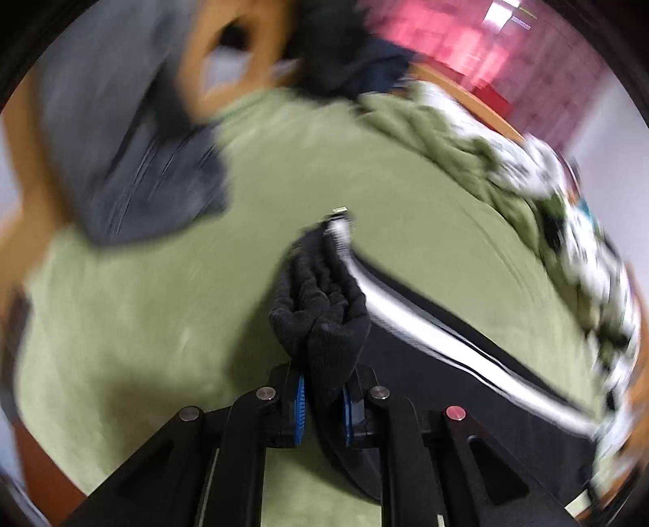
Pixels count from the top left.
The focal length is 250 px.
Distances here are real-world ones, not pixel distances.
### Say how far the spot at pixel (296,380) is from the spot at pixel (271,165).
around 34 centimeters

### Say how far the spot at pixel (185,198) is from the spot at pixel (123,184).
around 8 centimeters

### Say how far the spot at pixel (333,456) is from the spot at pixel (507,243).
around 63 centimeters

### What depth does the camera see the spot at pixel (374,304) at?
around 25 centimeters

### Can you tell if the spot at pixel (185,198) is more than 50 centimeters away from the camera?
no

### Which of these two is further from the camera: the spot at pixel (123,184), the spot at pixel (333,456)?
the spot at pixel (123,184)

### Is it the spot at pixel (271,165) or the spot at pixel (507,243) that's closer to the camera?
the spot at pixel (271,165)

